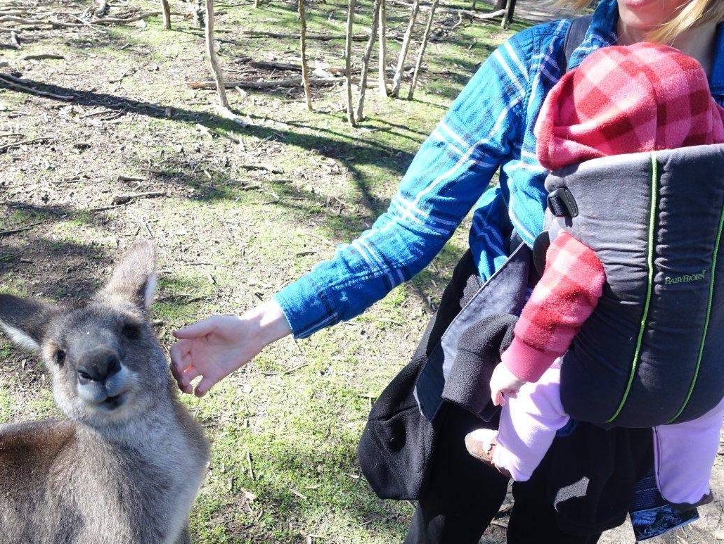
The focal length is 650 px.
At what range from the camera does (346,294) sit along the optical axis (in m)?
1.61

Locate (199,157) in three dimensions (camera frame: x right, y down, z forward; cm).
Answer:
(-114, -80, 455)

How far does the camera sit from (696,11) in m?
1.28

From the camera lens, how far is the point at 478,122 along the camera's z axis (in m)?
1.48

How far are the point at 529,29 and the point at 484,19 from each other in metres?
7.03

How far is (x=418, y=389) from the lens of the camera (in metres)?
1.65

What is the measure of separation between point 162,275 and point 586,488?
2.66m

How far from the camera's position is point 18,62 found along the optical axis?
5495mm

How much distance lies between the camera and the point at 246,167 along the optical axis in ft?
14.8

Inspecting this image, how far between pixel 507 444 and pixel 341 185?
3.24 m

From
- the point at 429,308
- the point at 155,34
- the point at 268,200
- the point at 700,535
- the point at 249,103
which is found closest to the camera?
the point at 700,535

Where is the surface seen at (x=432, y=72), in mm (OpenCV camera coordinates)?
(689, -1950, 6384)

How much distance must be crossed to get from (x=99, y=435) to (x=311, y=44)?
213 inches

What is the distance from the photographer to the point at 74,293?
3.30 meters

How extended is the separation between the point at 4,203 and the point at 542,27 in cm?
350

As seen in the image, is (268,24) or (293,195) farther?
(268,24)

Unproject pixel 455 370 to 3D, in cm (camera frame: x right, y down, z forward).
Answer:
(21, 22, 145)

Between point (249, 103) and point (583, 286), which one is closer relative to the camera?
point (583, 286)

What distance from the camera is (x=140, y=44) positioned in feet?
20.2

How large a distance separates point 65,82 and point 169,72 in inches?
33.8

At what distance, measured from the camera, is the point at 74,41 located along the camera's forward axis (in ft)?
19.8

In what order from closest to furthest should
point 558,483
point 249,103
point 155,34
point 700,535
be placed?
point 558,483 < point 700,535 < point 249,103 < point 155,34

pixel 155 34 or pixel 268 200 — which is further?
pixel 155 34
